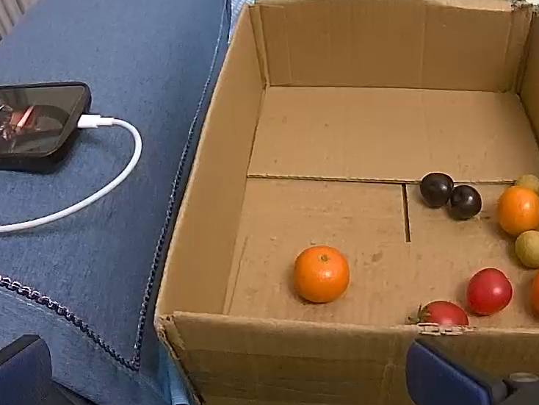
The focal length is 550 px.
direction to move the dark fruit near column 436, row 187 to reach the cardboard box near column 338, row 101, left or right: left
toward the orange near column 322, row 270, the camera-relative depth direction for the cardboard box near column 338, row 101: closer
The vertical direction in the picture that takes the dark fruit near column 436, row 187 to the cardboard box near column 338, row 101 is up.
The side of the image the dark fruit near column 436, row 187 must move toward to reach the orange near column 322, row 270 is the left.
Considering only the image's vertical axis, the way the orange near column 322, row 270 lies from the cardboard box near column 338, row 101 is down.
